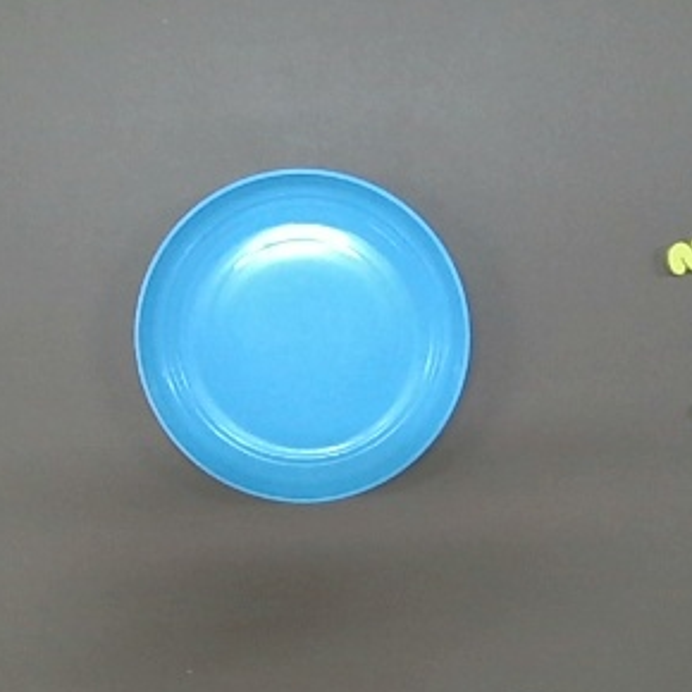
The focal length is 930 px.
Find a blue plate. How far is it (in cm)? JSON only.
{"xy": [304, 330], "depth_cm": 56.3}
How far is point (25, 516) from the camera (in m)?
0.587
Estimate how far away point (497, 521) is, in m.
0.580
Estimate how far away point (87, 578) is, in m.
0.591
